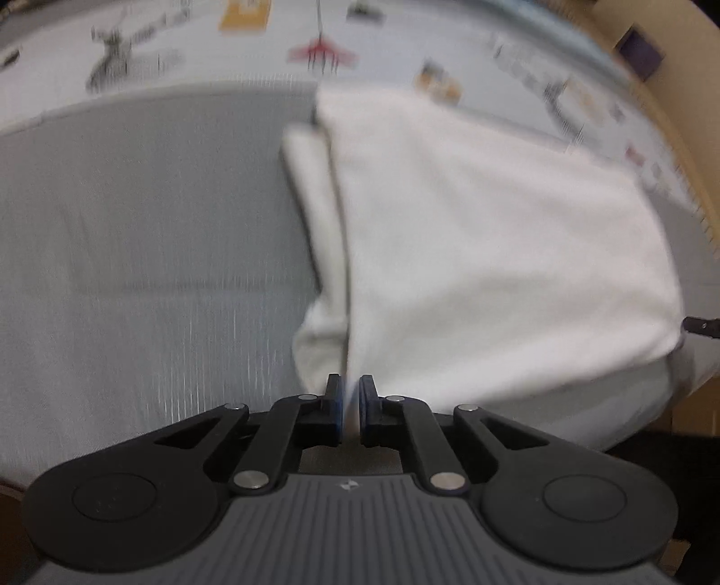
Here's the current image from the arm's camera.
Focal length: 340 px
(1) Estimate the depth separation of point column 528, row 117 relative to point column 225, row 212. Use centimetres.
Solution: About 13.4 centimeters
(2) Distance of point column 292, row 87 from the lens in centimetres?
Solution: About 27.4 centimeters
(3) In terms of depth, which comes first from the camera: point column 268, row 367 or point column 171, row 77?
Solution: Point column 268, row 367
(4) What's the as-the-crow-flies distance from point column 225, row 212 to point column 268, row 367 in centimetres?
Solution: About 11.3 centimeters
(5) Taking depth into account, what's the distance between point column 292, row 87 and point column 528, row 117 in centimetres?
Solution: About 30.7 centimeters
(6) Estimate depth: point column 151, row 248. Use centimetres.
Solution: About 20.0 centimeters
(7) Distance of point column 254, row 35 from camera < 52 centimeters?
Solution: Yep
